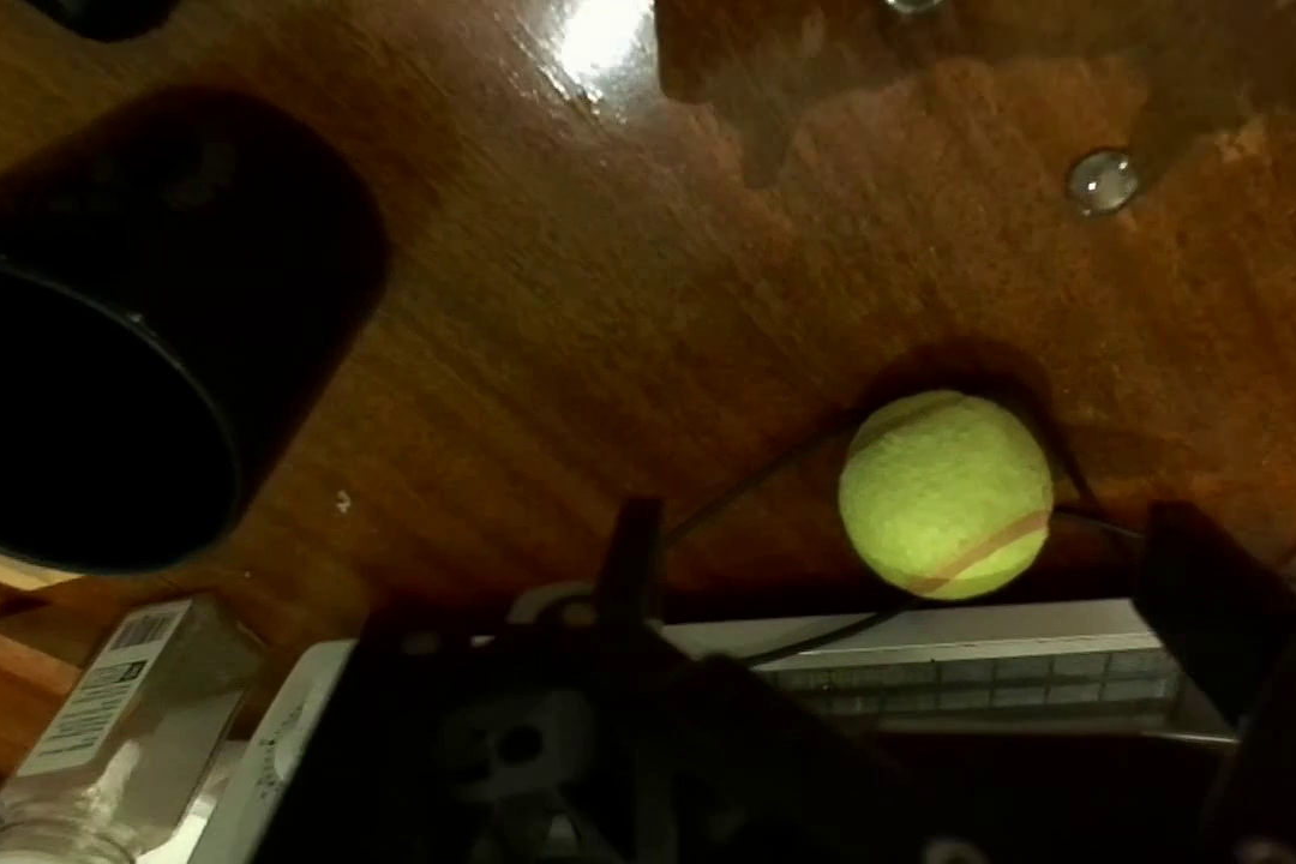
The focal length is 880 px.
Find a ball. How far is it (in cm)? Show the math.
Position in the image: (948, 495)
Opposite edges: (842, 523), (1050, 468)
Size in pixels = sqrt((1050 - 842)^2 + (523 - 468)^2) = 215 px
Real size: about 6.2 cm
Distance = focal length * real size / size in pixels = 880 * 6.2 / 215 = 25.4 cm
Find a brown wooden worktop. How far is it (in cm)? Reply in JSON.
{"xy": [677, 299], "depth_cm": 26.7}
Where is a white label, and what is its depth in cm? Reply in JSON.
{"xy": [114, 683], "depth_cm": 31.5}
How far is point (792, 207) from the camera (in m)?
0.25
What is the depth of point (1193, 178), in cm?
24.3
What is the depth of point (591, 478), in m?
0.31
